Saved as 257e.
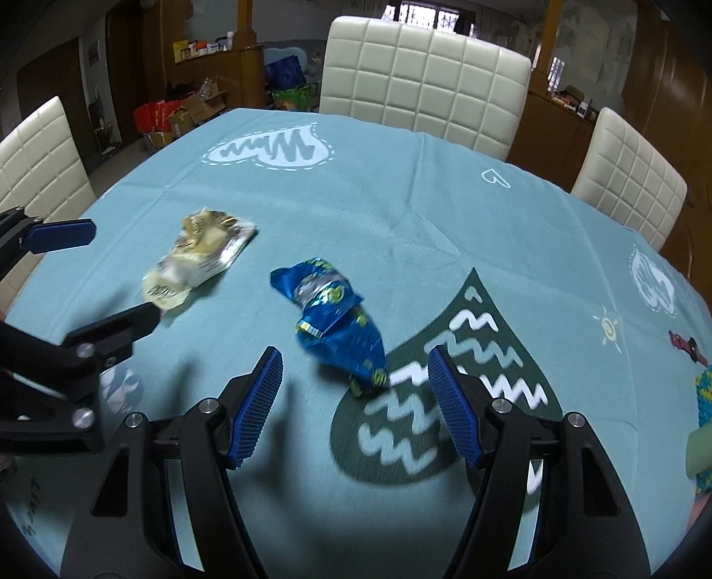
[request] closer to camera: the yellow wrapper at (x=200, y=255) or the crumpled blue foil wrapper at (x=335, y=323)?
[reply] Pretty sure it's the crumpled blue foil wrapper.
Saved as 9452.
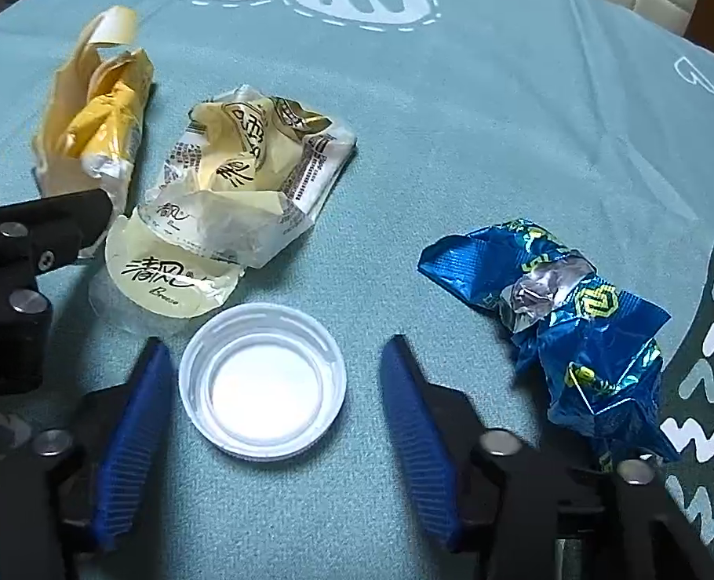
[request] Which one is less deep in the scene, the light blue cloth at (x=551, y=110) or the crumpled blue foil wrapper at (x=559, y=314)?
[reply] I'd say the crumpled blue foil wrapper.
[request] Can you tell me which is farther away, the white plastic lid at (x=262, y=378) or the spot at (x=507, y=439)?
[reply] Probably the white plastic lid at (x=262, y=378).
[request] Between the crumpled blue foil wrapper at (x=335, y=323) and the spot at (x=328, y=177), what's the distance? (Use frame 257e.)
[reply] They're about 18.8 centimeters apart.
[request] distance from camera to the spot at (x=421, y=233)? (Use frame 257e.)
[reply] It's roughly 21.9 centimeters from the lens.
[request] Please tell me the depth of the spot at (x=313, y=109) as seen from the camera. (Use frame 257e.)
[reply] Somewhere near 237.4 centimeters.
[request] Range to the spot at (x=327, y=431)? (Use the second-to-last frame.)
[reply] The depth is 12.1 centimeters.
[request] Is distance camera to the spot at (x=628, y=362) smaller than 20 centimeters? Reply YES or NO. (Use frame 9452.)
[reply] YES.
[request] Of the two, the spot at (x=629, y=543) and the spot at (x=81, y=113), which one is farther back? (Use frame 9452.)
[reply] I think the spot at (x=81, y=113).
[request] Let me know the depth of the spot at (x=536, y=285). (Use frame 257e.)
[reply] 19.7 centimeters from the camera.
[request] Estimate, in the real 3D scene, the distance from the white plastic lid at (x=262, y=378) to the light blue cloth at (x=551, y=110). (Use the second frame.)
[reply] Best guess: 18.3 centimeters.
